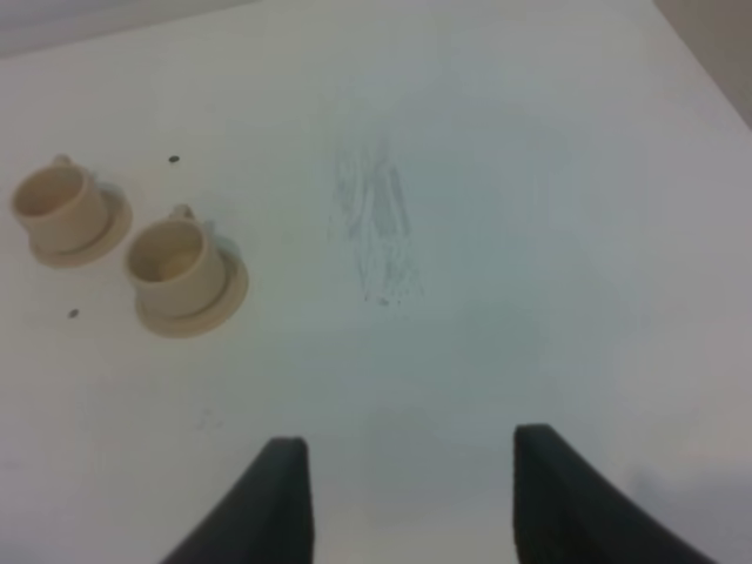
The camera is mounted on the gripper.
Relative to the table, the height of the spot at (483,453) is 0.0 centimetres.
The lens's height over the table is 36.8 centimetres.
